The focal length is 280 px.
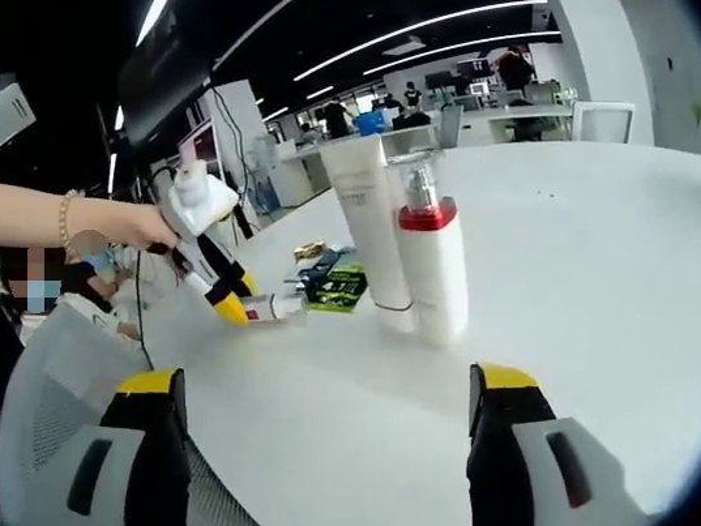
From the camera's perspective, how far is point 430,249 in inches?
7.44

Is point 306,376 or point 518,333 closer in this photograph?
point 518,333

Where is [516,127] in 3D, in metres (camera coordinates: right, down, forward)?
(1.967, -1.523, 2.496)

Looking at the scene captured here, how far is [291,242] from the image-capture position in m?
0.606

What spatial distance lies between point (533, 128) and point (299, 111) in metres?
4.333

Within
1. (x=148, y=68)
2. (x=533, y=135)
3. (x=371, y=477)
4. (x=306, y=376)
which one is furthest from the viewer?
(x=533, y=135)

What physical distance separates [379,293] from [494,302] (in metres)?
0.127

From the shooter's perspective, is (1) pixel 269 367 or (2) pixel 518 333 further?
(1) pixel 269 367

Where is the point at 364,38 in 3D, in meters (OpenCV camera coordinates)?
(0.365, -4.048, 3.783)

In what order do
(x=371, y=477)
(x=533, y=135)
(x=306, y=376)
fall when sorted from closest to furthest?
(x=371, y=477) → (x=306, y=376) → (x=533, y=135)

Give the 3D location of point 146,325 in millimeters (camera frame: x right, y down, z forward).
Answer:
(-417, 138, 448)

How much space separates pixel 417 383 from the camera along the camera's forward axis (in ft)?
0.703

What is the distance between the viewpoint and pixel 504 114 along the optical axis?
6.405ft

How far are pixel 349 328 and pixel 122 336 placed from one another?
0.797 meters

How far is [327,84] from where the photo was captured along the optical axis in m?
4.719

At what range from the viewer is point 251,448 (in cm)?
18.9

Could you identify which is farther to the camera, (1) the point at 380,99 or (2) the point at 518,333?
(1) the point at 380,99

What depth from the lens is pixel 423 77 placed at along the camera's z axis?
4.580 meters

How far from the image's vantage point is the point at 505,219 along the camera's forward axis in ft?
1.314

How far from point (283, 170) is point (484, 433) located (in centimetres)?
391.5

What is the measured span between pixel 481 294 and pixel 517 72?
14.594 feet

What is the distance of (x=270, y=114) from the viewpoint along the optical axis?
4882mm

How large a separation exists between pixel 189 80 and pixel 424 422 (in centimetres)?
82.6
